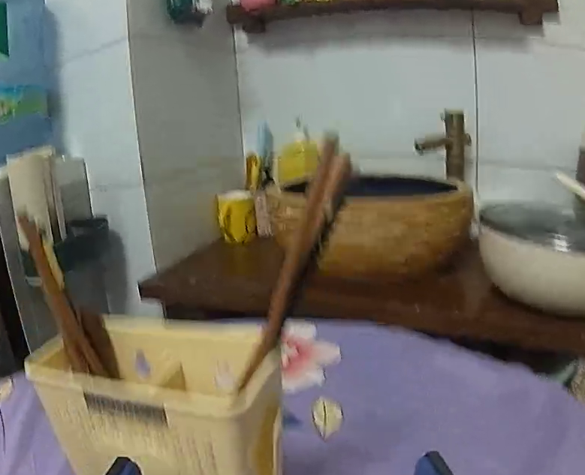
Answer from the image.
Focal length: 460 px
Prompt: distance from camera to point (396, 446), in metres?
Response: Around 0.358 m.

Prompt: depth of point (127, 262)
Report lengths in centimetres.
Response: Its depth is about 93.8 cm.

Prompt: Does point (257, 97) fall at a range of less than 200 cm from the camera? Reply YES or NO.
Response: YES.

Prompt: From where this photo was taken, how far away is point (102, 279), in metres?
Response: Looks like 0.981 m.

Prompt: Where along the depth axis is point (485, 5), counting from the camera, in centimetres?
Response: 85.2 cm.

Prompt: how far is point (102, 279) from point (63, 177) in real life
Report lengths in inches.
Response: 10.0 in

